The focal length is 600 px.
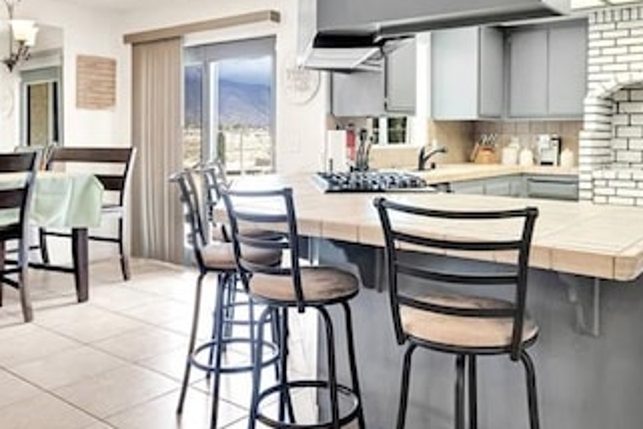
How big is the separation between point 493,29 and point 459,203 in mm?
3329

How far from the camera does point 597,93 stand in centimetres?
487

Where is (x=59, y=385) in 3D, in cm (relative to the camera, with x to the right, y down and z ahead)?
(-122, 78, 297)

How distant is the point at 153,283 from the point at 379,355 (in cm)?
293

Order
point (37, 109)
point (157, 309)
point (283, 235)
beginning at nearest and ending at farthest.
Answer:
point (283, 235) → point (157, 309) → point (37, 109)

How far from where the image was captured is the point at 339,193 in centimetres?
282

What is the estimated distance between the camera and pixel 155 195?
220 inches

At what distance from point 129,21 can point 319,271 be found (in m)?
4.37

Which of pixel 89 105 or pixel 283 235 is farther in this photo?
pixel 89 105

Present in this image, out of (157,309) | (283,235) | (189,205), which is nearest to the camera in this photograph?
(283,235)

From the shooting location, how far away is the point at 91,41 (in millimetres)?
5545

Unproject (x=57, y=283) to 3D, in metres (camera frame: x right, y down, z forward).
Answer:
(-2.07, 0.52, 4.88)

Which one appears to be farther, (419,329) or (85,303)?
(85,303)

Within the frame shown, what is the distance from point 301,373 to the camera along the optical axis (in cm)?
319

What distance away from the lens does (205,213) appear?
270cm

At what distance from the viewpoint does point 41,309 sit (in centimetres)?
419

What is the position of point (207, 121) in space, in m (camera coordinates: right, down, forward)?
(-1.02, -0.85, 5.35)

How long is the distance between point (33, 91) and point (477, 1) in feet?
18.9

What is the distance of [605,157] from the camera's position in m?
5.14

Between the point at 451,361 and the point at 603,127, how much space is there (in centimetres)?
374

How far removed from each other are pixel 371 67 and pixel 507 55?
2.23m

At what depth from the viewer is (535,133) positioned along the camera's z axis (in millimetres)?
5623

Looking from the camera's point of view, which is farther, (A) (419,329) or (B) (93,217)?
(B) (93,217)
